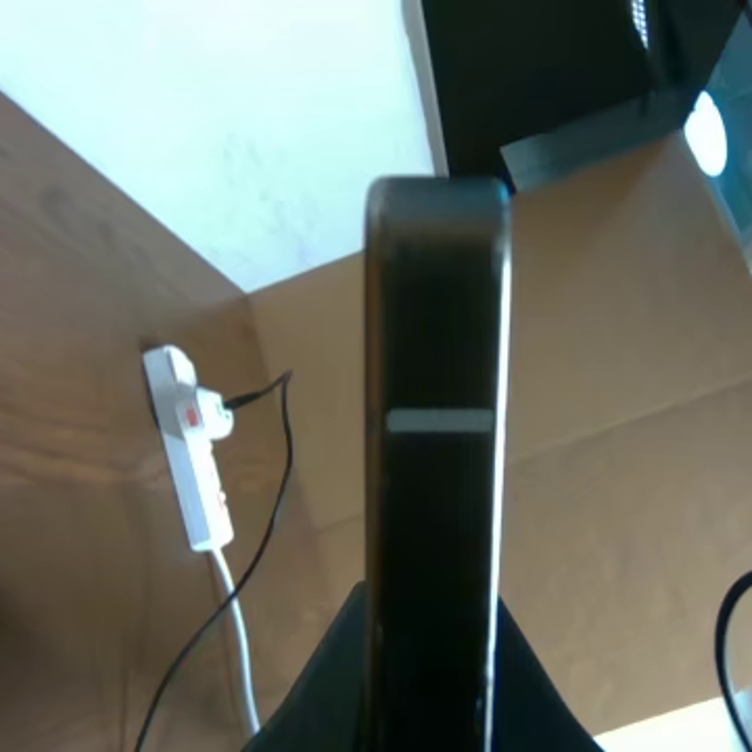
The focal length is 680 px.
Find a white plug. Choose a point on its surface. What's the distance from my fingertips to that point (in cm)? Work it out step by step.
Where the fingertips would meet: at (422, 617), depth ≈ 9.5 cm
White plug: at (195, 418), depth ≈ 64.9 cm
Forward = object depth - fingertip depth = 64.9 - 9.5 = 55.4 cm
Right of the fingertips ≈ -22.3 cm
Down from the fingertips ≈ 0.7 cm
Distance = sqrt(forward^2 + right^2 + down^2) = sqrt(55.4^2 + (-22.3)^2 + 0.7^2) = 59.7 cm
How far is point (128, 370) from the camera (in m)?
0.64
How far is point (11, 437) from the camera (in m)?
0.45
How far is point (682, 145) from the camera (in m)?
1.07
